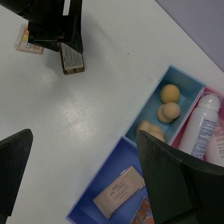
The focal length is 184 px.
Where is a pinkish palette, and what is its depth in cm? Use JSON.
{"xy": [120, 191], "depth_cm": 35.6}
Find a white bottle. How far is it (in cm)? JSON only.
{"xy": [202, 126], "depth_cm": 31.5}
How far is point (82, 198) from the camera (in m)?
0.370
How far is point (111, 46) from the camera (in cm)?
44.8
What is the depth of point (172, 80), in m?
0.378
